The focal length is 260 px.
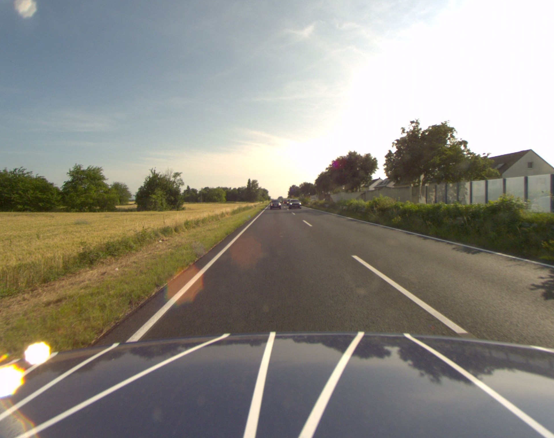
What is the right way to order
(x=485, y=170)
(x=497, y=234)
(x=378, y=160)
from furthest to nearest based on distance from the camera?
(x=378, y=160), (x=485, y=170), (x=497, y=234)

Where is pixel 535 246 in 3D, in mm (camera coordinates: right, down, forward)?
(6888, 703, 7114)

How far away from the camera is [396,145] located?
157 ft

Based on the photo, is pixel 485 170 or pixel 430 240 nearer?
pixel 430 240

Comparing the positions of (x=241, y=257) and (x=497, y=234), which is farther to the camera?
(x=497, y=234)

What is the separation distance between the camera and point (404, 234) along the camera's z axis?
11.2 meters

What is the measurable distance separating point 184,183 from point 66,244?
55374mm

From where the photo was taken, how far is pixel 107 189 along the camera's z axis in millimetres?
49538

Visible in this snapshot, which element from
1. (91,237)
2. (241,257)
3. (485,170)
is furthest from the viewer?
(485,170)

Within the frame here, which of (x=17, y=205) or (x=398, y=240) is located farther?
(x=17, y=205)

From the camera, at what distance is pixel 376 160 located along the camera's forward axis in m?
76.2

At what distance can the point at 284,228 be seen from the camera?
14742 mm

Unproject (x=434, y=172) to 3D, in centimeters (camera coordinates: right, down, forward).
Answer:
(2078, -621, 3434)

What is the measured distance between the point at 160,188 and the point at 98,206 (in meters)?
11.1

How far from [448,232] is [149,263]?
10.8m

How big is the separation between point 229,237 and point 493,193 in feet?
151

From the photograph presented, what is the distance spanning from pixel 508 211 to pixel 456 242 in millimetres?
1746

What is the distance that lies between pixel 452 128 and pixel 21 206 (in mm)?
69253

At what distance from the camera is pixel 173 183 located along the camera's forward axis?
51.0m

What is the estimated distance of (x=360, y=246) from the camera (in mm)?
8900

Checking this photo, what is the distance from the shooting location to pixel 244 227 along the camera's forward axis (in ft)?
52.6

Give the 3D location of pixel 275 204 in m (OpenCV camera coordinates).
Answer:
(-0.24, -2.33, 41.94)

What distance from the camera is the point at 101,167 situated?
2045 inches
